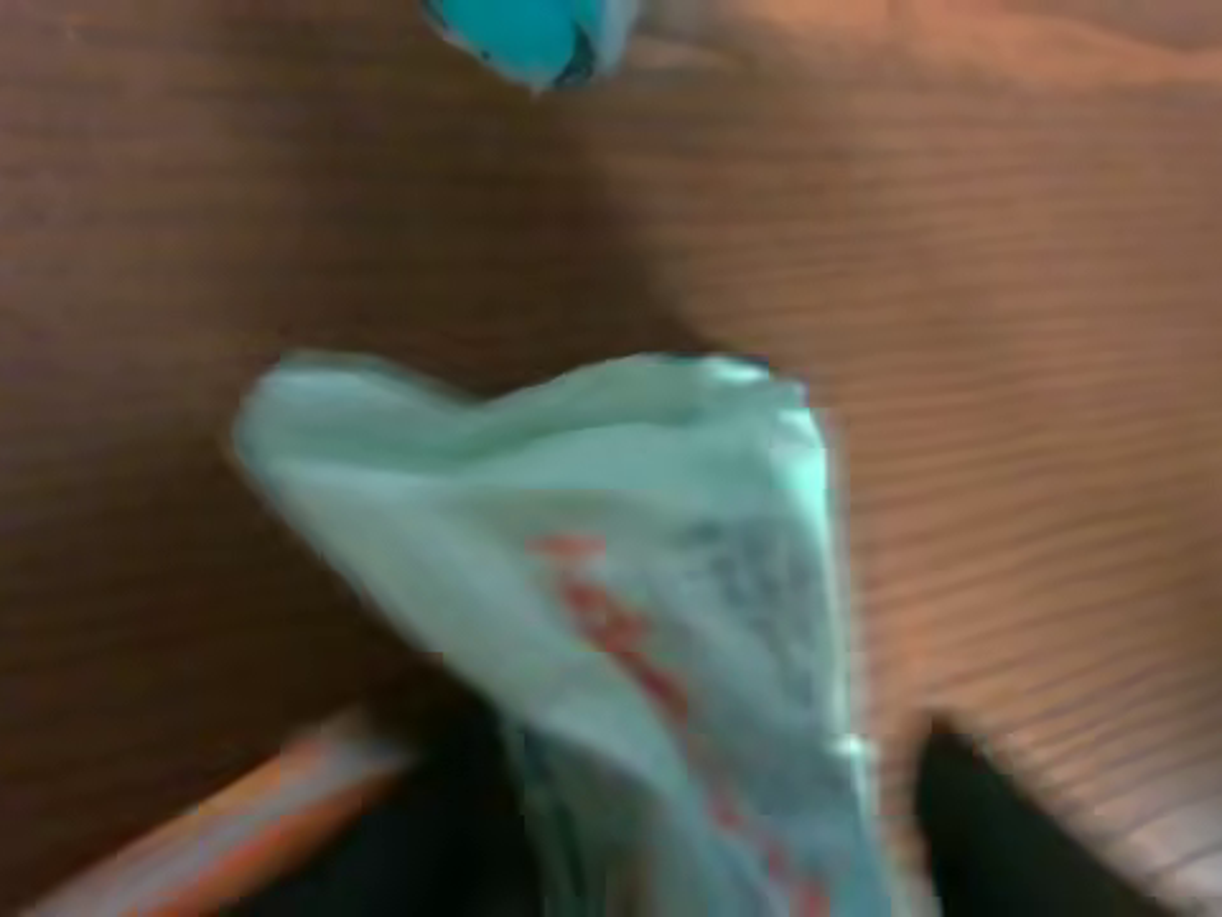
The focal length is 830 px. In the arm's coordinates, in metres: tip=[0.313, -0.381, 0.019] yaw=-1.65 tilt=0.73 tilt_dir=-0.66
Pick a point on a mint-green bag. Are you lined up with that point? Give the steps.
Mint-green bag: pixel (576, 526)
Where the gripper would land if lowered vertically: (685, 752)
Gap right in the picture ≈ -0.014 m
Gap up in the picture ≈ 0.025 m
Picture right, in the arm's axes = (cos(yaw), sin(yaw)) = (cos(-1.65), sin(-1.65)) = (-0.079, -0.997)
Picture up, in the arm's axes = (-sin(yaw), cos(yaw)) = (0.997, -0.079)
Move = gap right × picture right + gap up × picture up = -0.014 × (-0.079, -0.997) + 0.025 × (0.997, -0.079) = (0.026, 0.012) m
New position = tip + move = (0.313, -0.381) + (0.026, 0.012) = (0.339, -0.369) m
Length of the move = √(0.026² + 0.012²) = 0.029 m
Lined up (within 0.02 m)? 0.029 ≥ 0.02, so no
